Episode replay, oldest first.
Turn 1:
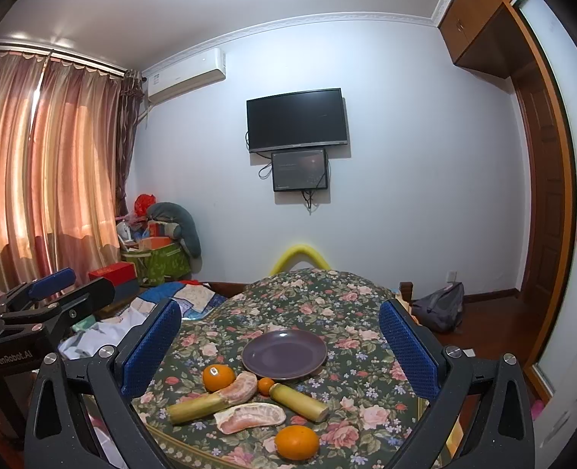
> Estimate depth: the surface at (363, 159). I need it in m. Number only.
1.560
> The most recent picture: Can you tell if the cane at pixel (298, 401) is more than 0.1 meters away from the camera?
yes
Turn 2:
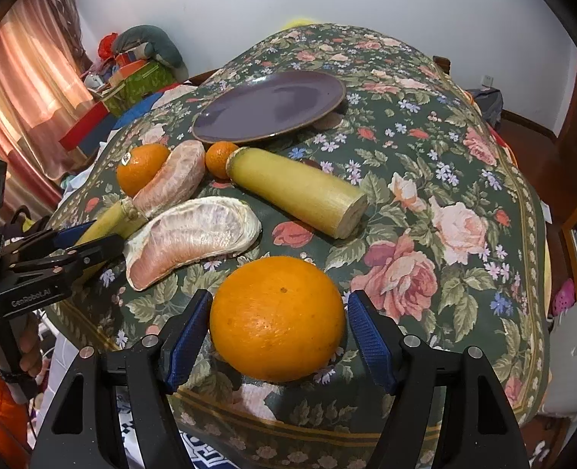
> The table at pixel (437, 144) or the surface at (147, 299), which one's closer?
surface at (147, 299)
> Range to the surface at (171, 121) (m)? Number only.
0.312
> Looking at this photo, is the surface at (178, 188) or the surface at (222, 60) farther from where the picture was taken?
surface at (222, 60)
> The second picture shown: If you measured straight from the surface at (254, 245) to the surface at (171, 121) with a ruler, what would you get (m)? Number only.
0.294
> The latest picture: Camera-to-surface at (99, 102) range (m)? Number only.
0.729
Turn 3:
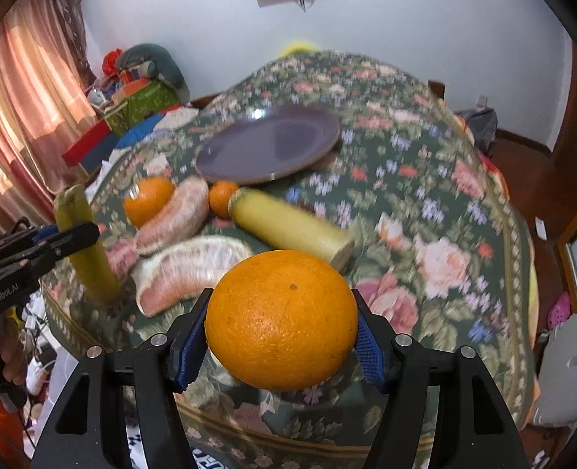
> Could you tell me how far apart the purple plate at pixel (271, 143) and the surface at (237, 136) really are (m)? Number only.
0.064
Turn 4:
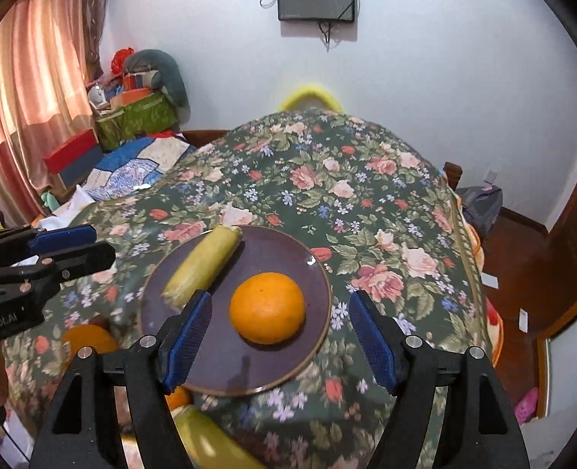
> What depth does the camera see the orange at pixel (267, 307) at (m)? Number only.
0.172
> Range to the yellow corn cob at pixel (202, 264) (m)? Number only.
0.218
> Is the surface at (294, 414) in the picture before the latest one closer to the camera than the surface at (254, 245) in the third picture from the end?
yes
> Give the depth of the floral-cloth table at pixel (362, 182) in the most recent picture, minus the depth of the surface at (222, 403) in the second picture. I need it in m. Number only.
0.291
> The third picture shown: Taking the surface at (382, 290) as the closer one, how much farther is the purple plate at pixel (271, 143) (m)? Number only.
0.138
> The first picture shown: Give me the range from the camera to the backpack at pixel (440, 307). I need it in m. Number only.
1.260
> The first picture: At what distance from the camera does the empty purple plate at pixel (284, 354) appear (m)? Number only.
0.498
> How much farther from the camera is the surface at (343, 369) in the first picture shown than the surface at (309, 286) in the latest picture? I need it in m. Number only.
0.213
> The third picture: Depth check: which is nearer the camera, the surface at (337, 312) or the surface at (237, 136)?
surface at (337, 312)
